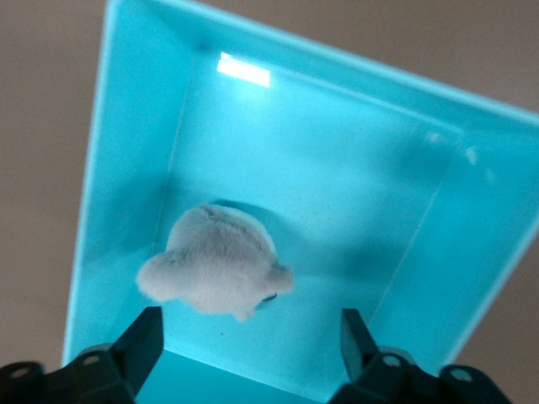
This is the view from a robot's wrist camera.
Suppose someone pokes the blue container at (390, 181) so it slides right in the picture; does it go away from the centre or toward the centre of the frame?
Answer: Away from the centre.
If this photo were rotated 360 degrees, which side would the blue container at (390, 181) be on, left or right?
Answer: Right.
